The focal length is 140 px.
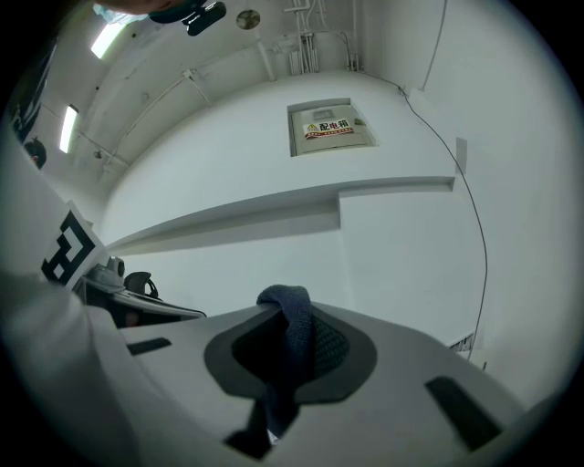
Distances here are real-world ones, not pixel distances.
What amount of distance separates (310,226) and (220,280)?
59.2 centimetres

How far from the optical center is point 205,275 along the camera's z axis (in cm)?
74.1

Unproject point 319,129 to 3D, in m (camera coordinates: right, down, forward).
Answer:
(0.156, -0.621, 0.711)

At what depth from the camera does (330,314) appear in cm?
7.7

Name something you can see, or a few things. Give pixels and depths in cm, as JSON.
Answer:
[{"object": "cloth", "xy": [287, 337], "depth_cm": 8.0}]

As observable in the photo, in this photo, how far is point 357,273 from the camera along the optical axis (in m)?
0.496

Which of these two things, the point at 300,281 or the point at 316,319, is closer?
the point at 316,319

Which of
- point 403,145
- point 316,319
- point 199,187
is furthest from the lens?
point 199,187

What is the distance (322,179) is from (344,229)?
233 mm

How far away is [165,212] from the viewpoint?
750 mm

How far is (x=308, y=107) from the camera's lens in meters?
0.792

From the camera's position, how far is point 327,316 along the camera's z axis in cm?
7.6

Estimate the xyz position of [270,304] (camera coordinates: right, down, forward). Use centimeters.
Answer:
(-1.7, 5.3, 9.5)

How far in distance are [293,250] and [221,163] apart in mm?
674

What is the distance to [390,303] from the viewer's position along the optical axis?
44.1 cm

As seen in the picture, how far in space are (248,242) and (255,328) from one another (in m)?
0.707

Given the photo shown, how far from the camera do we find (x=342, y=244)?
639 mm

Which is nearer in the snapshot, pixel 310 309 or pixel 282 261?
pixel 310 309
